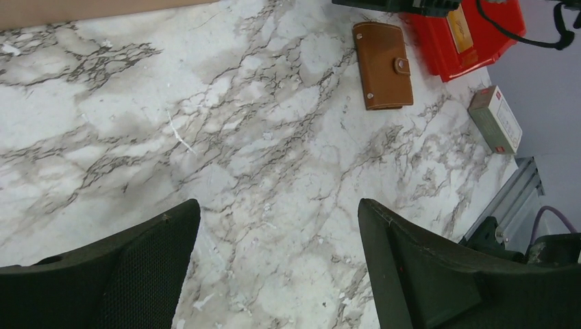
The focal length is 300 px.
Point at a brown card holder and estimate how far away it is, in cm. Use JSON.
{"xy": [384, 63], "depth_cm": 36.7}
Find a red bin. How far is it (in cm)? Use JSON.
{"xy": [473, 47], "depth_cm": 51.1}
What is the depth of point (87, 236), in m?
0.206
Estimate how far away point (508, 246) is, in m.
0.538
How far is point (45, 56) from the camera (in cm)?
20.1
